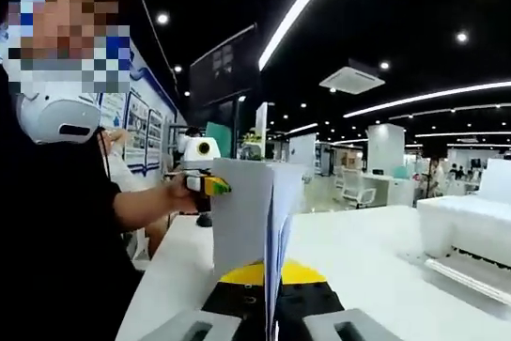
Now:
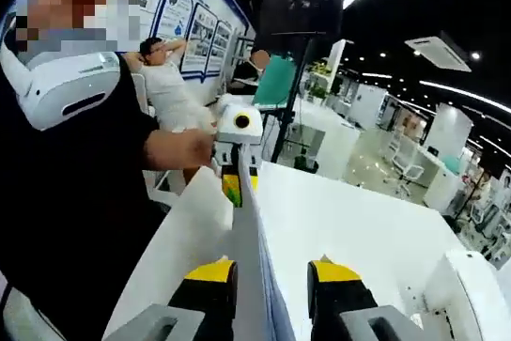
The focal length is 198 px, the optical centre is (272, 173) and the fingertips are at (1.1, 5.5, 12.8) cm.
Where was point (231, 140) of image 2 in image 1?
[197, 167]
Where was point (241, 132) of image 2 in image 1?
[205, 158]
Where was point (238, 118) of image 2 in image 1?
[199, 146]
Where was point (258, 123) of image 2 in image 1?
[217, 149]
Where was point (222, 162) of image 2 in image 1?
[193, 187]
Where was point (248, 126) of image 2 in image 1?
[209, 150]
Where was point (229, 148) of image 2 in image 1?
[197, 175]
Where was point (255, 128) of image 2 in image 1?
[216, 151]
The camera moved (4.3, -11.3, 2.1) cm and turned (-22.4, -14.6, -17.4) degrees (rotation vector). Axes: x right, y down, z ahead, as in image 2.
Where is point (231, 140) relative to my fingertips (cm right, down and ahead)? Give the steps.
Same point in image 1: (197, 167)
Lens distortion: small
With the camera's turn undone = (197, 167) rotated by (22.4, 14.6, 17.4) degrees = (263, 72)
Parallax in y = 72 - 140 = -68 px
Pixels from centre = 72 - 173 = -101 px
Depth = (focal length * move down - pixels from centre * move ahead) / parallax = (198 * (-11.3) - (-101) * 2.1) / (-68) = (-2237.4 - (-212.1)) / (-68) = -2025.3 / (-68) = 29.8 cm
Right of the camera: about -6.3 cm
Down from the camera: about -5.1 cm
Offset = (right, down, depth) - fingertips = (-6.3, -5.1, 29.8) - (1.1, 5.5, 12.8) = (-7.4, -10.6, 17.0) cm
Would closing now pinch that exact spot? no
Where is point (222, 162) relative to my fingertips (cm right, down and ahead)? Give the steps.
Same point in image 1: (193, 187)
Lens distortion: small
With the camera's turn undone = (193, 187) rotated by (22.4, 14.6, 17.4) degrees = (255, 92)
Parallax in y = 92 - 162 = -70 px
Pixels from centre = 92 - 173 = -81 px
Depth = (focal length * move down - pixels from centre * move ahead) / parallax = (198 * (-11.3) - (-81) * 2.1) / (-70) = (-2237.4 - (-170.1)) / (-70) = -2067.3 / (-70) = 29.5 cm
Right of the camera: about -7.7 cm
Down from the camera: about -1.7 cm
Offset = (right, down, depth) - fingertips = (-7.7, -1.7, 29.5) - (1.1, 5.5, 12.8) = (-8.8, -7.2, 16.7) cm
Would closing now pinch that exact spot? no
